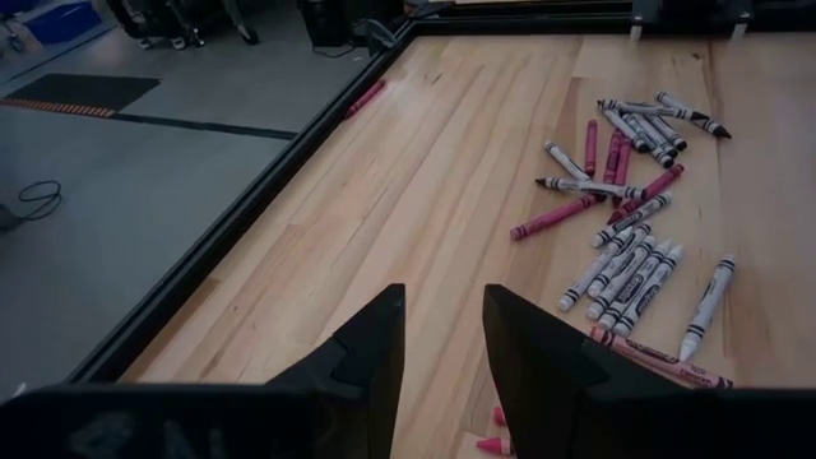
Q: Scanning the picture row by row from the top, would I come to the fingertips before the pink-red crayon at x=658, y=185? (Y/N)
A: N
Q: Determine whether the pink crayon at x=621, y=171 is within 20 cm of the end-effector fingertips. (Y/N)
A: N
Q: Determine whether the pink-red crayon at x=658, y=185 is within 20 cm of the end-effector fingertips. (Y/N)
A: N
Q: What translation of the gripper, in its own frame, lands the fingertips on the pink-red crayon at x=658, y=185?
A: right 19.1 cm; down 2.2 cm; forward 23.2 cm
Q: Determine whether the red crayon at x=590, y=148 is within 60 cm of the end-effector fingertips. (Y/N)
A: Y
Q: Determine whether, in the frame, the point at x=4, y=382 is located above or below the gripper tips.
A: below
